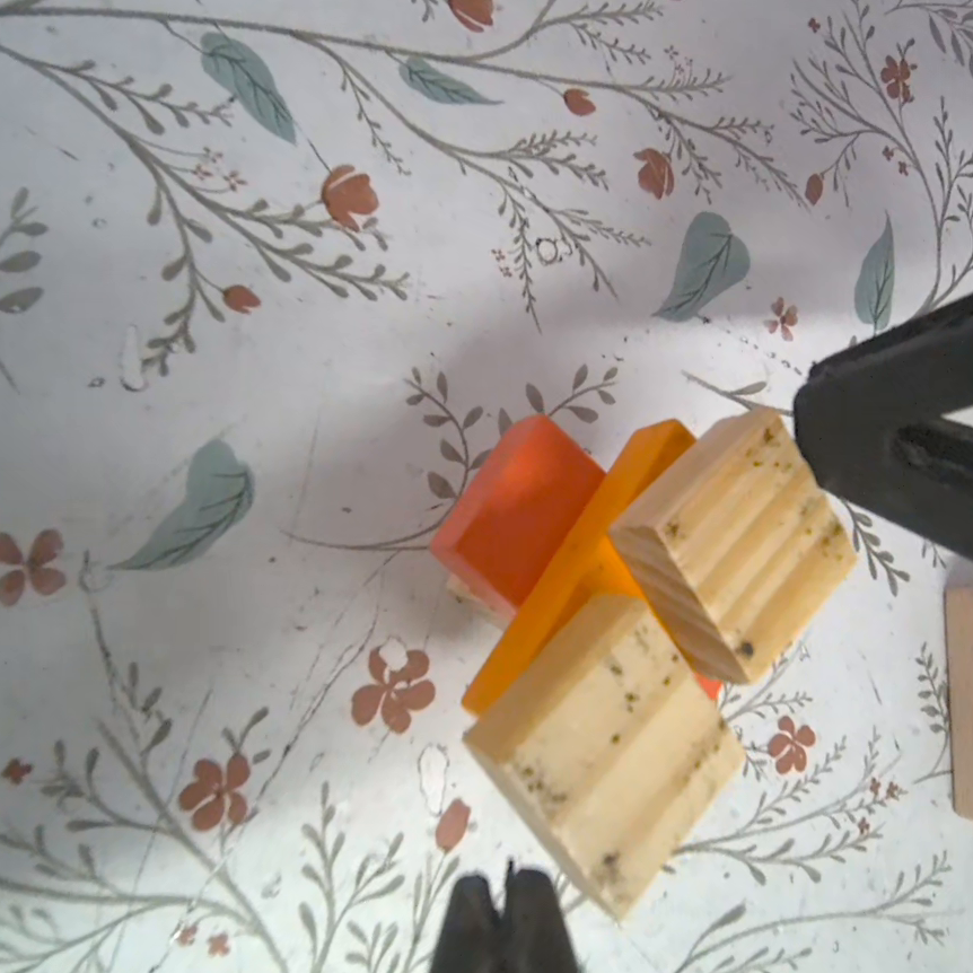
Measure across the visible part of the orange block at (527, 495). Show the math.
Physical size: about 3.1 cm
Edges: (467, 586), (567, 436)
Apparent size = sqrt((567 - 467)^2 + (586 - 436)^2) = 180 px
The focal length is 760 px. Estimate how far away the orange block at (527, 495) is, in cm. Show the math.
Distance from the camera = focal length * physical size / apparent size = 760 * 3.1 / 180 = 13.1 cm
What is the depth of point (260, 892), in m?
0.141
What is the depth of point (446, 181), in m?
0.166
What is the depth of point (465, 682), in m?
0.160
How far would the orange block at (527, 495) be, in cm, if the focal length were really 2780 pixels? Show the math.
Distance from the camera = focal length * physical size / apparent size = 2780 * 3.1 / 180 = 47.9 cm
